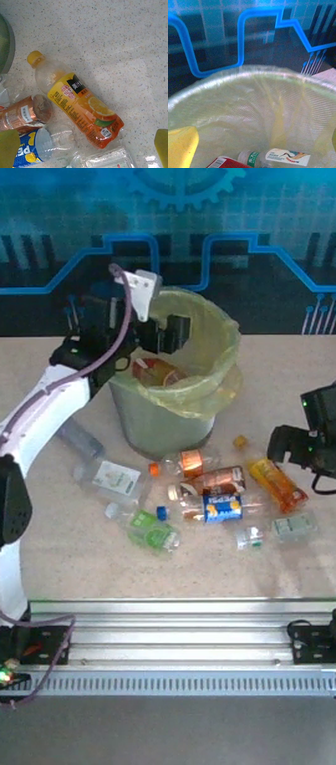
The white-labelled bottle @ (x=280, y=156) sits 23.4 cm from the camera.
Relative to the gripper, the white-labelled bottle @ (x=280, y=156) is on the right.
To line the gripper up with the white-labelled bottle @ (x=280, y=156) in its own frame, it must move 14.6 cm down.
